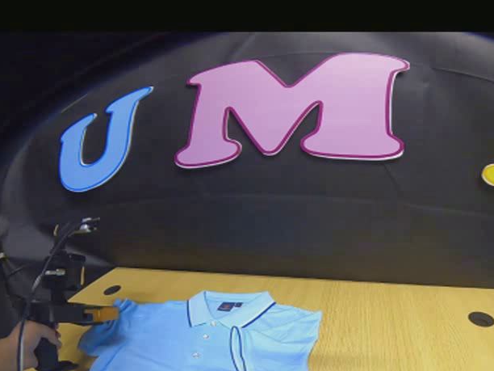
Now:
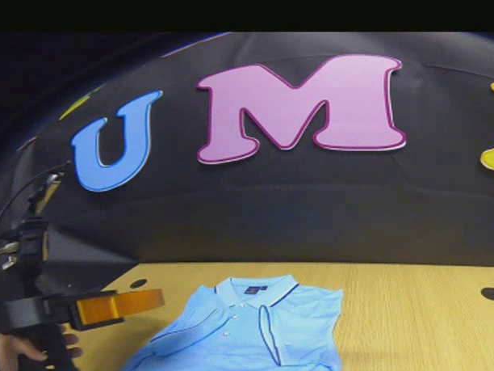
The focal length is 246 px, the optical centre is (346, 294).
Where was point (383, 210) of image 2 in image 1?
[370, 226]
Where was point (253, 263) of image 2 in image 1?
[231, 276]
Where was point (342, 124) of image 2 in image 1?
[335, 129]
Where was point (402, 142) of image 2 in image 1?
[399, 152]
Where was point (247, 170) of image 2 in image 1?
[228, 176]
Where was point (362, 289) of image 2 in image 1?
[341, 311]
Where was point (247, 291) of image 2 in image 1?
[220, 307]
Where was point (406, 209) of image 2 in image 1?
[395, 226]
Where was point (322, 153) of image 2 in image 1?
[310, 160]
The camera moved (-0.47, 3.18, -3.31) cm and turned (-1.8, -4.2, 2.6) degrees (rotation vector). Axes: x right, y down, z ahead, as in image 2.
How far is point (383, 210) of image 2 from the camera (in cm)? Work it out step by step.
Same point in image 1: (370, 226)
Lens distortion: too large to triangulate
Estimated depth ≈ 47.0 cm
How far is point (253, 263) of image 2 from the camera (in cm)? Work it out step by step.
Same point in image 1: (231, 276)
Lens distortion: too large to triangulate
Estimated depth ≈ 60.3 cm
